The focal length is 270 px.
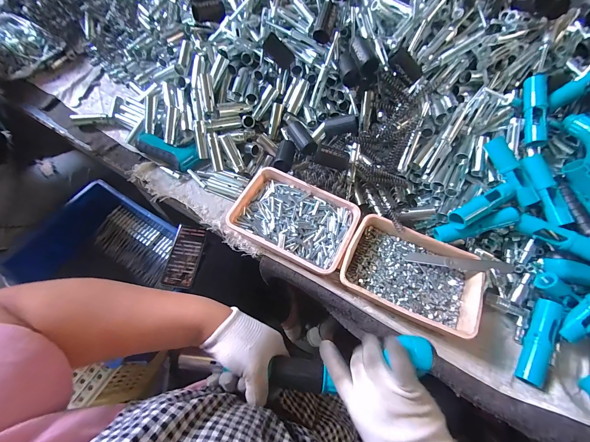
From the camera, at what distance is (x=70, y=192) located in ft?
2.274

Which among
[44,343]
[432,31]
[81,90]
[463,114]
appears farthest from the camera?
[81,90]

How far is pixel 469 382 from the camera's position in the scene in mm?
378

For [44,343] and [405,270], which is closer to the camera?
[44,343]

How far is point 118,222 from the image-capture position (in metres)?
0.786

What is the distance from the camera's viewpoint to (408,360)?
26.1 cm

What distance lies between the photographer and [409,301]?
0.418 metres

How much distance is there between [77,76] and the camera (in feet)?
2.099

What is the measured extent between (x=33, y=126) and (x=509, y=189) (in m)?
1.161

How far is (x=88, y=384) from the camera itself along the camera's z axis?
0.655m

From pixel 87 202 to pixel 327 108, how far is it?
2.231ft

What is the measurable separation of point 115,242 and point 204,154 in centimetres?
47.9

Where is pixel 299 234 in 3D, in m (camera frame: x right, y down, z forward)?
(0.007, 0.024, 0.456)

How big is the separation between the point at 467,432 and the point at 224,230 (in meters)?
0.648

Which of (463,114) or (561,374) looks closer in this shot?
(561,374)

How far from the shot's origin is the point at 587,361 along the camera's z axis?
395 mm

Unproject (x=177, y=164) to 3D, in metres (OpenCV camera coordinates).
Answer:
(-0.227, -0.108, 0.512)

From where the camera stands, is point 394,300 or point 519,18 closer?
point 394,300

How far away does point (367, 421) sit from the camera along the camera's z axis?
0.268 metres

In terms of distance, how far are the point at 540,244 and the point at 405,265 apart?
0.707ft

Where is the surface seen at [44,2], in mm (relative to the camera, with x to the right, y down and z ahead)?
(-633, -551, 672)

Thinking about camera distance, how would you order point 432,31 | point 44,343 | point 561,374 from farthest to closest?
point 432,31 > point 561,374 > point 44,343

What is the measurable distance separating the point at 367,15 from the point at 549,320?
59.5cm
